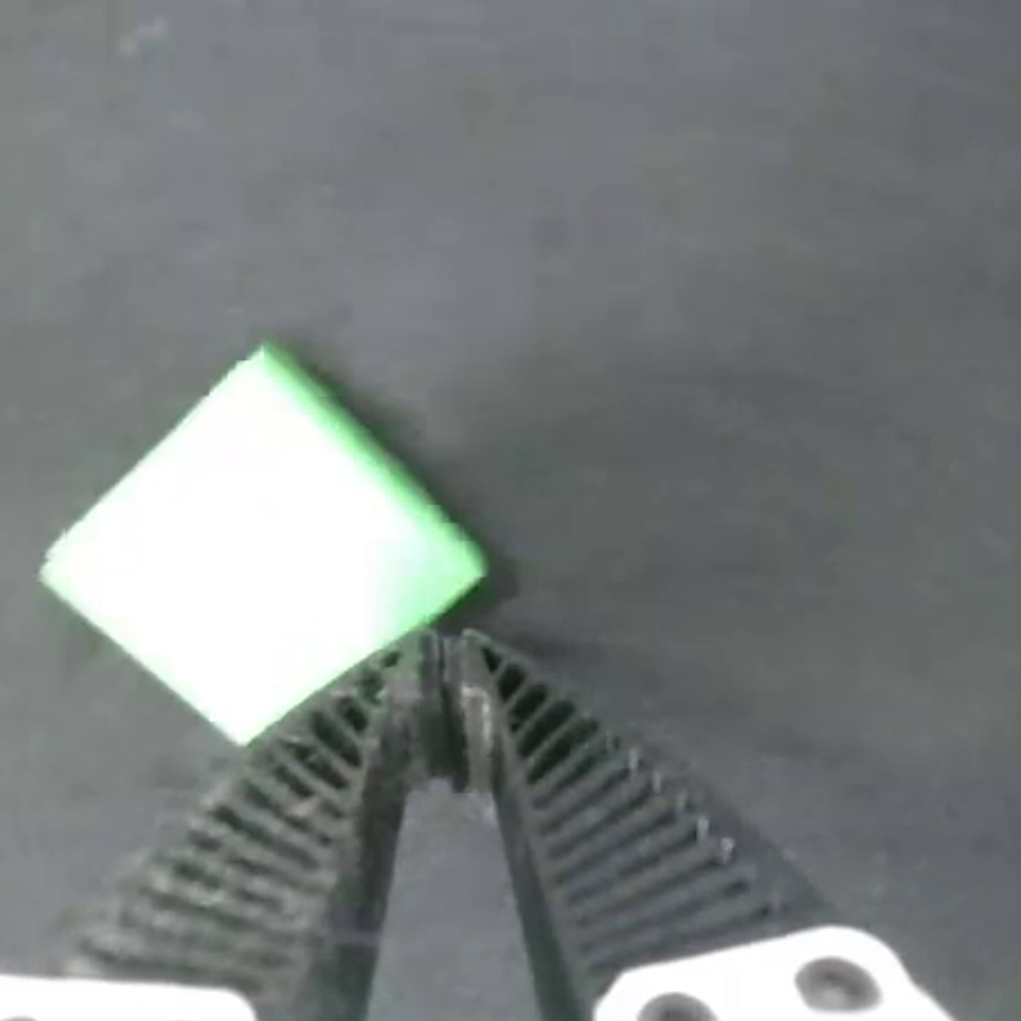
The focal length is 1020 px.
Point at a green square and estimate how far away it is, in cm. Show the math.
Location: (267, 544)
Opposite edges: (152, 673), (383, 449)
Apparent span = sqrt((383 - 152)**2 + (673 - 449)**2) = 322 px
Actual span ~ 3.9 cm
Depth = focal length * actual span / apparent span = 1020 * 3.9 / 322 = 12.4 cm
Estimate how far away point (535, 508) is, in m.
0.124
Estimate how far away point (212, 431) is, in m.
0.114
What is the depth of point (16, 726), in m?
0.130
